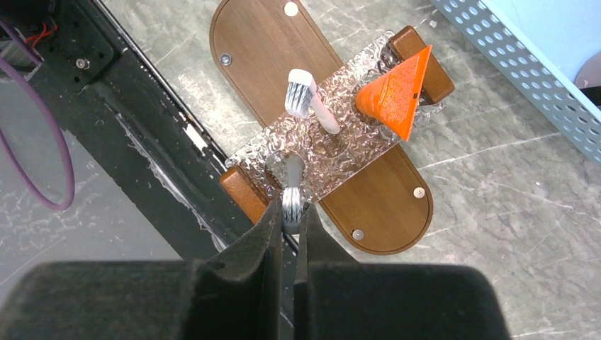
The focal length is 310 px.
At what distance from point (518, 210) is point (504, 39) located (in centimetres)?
18.7

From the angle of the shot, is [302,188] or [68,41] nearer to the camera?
[302,188]

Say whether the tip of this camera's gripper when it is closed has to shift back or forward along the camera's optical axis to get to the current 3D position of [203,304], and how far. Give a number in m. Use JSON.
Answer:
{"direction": "back", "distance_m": 0.112}

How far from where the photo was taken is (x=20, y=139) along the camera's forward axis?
0.359 meters

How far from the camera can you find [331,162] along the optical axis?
253 mm

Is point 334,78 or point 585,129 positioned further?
point 585,129

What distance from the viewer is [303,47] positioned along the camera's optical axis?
29.5cm

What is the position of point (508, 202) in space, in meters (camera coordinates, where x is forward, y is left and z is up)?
(0.333, -0.221, -0.037)

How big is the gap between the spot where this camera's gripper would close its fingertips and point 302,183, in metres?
0.110

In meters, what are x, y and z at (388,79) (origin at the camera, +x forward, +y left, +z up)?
(0.189, -0.051, 0.055)

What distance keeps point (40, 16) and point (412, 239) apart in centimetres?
44.7

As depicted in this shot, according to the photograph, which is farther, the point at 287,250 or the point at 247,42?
the point at 247,42

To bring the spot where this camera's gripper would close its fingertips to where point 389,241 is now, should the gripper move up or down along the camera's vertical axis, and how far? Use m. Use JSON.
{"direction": "down", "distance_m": 0.059}

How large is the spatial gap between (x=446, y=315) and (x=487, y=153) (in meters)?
0.346

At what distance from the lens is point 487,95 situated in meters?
0.314

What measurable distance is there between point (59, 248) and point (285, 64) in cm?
36.4

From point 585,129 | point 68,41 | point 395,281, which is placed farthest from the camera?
point 68,41

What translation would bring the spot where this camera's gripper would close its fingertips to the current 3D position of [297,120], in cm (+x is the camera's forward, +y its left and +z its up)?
(10.0, 0.1, 5.7)

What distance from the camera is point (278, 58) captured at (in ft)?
0.979

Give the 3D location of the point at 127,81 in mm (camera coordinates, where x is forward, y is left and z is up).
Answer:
(338, 197, 97)

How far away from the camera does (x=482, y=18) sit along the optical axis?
0.248 metres

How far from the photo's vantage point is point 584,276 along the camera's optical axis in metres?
0.342

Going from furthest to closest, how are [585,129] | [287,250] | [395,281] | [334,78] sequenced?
[585,129]
[334,78]
[287,250]
[395,281]

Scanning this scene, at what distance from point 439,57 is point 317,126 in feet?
0.529

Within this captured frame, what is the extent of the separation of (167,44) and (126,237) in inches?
9.18

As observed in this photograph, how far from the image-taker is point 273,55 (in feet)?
0.978

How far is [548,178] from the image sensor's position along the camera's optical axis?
12.76 inches
